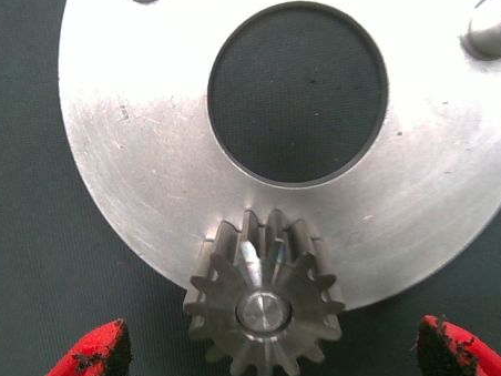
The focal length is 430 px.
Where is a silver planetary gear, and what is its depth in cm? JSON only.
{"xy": [264, 296], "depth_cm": 10.8}
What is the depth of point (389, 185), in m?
0.125
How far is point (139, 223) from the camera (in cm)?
13.3
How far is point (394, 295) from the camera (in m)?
0.144
